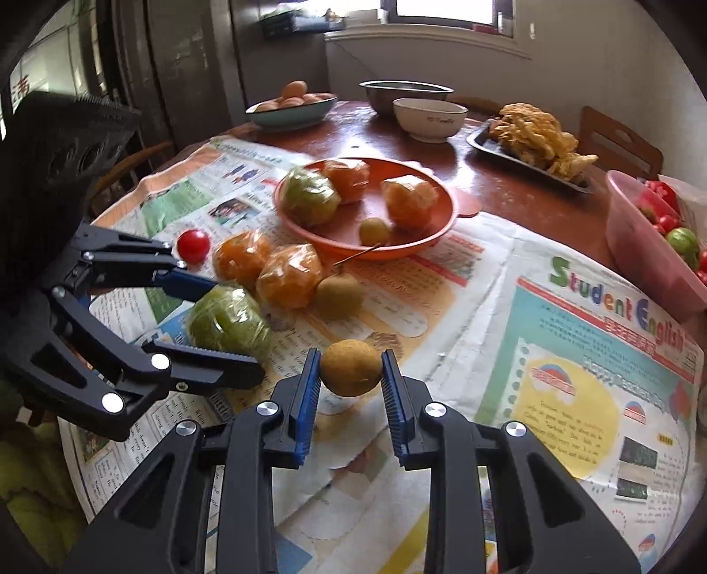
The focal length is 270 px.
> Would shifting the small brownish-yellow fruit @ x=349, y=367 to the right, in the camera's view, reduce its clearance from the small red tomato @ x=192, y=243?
No.
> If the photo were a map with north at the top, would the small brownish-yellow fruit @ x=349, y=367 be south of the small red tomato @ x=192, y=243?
Yes.
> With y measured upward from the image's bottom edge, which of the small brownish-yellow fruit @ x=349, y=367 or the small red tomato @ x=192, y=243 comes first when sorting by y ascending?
The small brownish-yellow fruit.
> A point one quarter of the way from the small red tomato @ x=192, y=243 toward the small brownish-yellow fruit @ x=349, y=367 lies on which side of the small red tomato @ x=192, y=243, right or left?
Right.
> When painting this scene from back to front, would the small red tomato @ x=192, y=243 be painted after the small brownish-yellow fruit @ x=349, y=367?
No.
